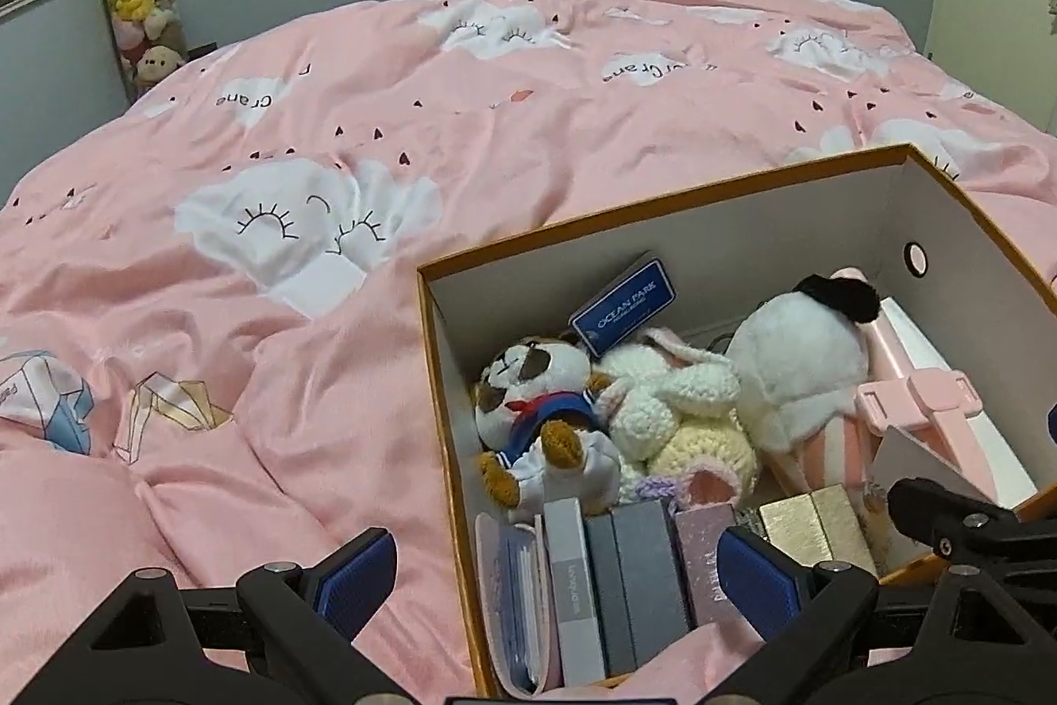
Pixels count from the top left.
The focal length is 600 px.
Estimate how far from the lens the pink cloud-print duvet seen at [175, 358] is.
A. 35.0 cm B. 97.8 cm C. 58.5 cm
A. 35.0 cm
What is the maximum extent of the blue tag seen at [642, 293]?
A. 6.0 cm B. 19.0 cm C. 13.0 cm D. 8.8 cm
A. 6.0 cm
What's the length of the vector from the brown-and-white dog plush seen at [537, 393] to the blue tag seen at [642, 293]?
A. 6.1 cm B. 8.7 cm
B. 8.7 cm
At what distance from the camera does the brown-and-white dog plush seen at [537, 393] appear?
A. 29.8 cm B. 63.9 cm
A. 29.8 cm
